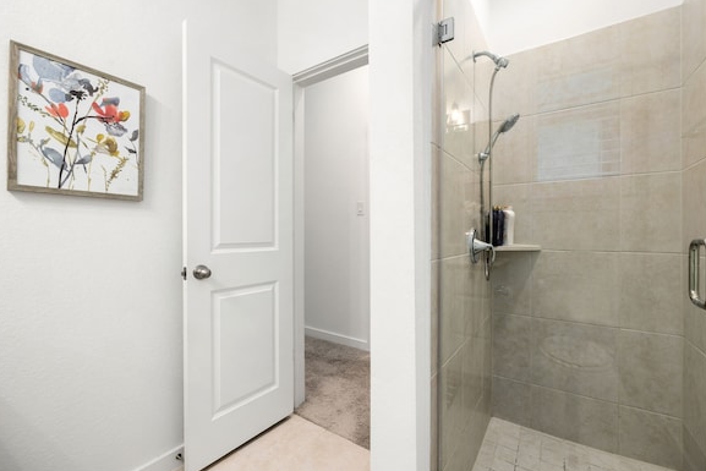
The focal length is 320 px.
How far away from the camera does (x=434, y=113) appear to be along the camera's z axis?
3.18 ft

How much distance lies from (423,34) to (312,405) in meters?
1.99

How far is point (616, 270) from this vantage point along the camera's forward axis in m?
1.31

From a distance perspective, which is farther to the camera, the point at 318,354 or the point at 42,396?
the point at 318,354

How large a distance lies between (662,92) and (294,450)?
2.19 metres

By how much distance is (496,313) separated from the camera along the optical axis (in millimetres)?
1530

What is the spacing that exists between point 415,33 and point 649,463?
175 centimetres

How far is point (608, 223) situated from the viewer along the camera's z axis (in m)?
1.30

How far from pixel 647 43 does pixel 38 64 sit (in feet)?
7.24

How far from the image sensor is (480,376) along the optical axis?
139 centimetres

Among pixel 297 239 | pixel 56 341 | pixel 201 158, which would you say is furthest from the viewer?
pixel 297 239

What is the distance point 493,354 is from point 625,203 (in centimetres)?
85

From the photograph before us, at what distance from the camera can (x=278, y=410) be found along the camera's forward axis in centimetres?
178

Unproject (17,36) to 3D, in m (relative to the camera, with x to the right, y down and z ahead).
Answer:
(-1.08, -0.64, 1.06)

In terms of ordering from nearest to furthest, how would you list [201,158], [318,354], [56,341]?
[56,341], [201,158], [318,354]

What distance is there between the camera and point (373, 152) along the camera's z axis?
0.95 m

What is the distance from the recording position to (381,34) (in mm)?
932

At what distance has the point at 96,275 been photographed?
1.23 metres

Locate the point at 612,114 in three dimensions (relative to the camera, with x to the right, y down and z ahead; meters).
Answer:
(1.06, -0.49, 1.30)

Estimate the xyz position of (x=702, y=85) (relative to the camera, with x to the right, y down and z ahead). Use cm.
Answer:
(113, -49, 103)

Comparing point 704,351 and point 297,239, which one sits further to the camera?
point 297,239

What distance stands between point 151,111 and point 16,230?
2.15 feet

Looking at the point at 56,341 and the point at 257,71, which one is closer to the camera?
the point at 56,341
